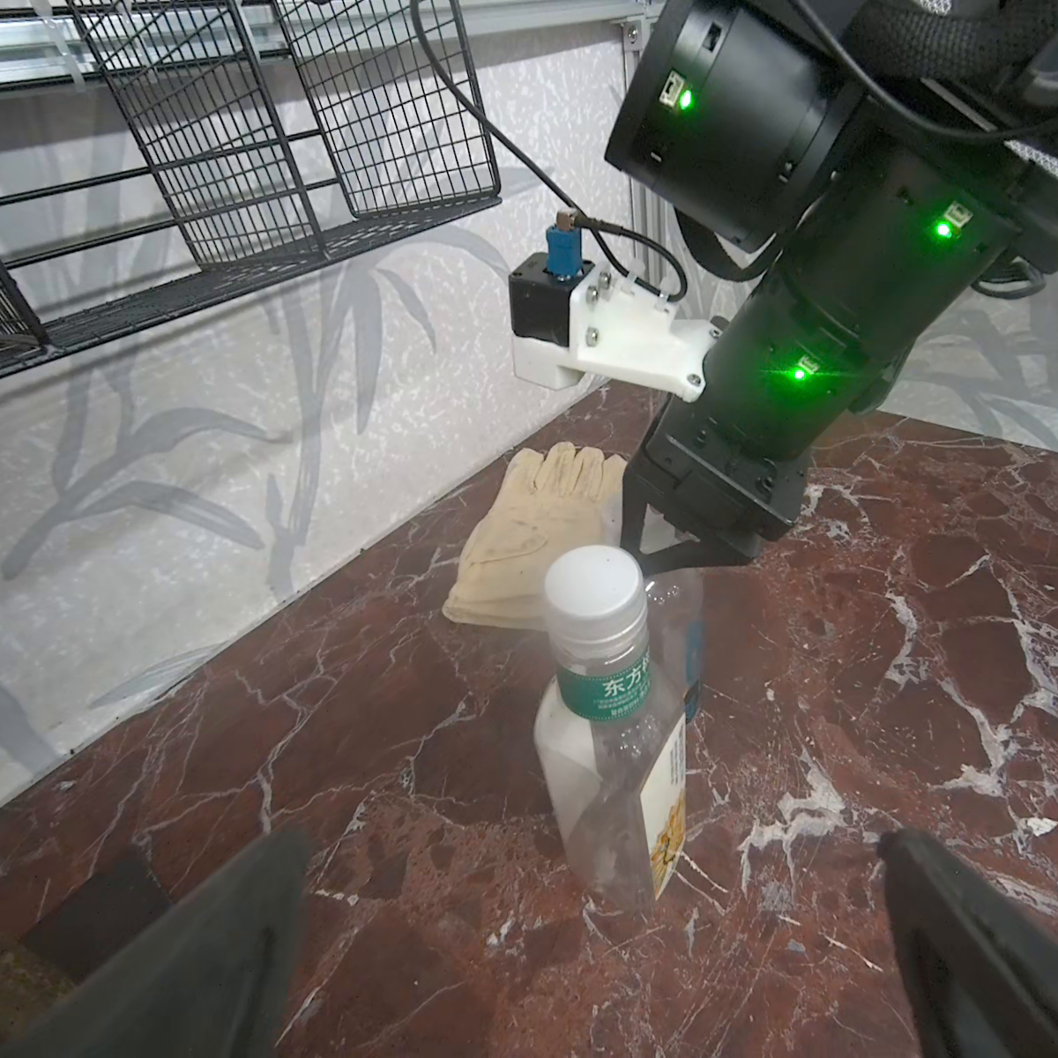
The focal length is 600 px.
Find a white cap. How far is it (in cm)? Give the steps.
Pixel: (595, 585)
Edges: (593, 546), (596, 649)
Apparent span = sqrt((596 - 593)**2 + (649 - 546)**2) = 103 px
True span ~ 4.0 cm
Distance from the camera = focal length * true span / apparent span = 600 * 4.0 / 103 = 23.3 cm
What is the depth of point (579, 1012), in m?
0.296
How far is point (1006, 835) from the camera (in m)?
0.335
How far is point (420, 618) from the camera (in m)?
0.514
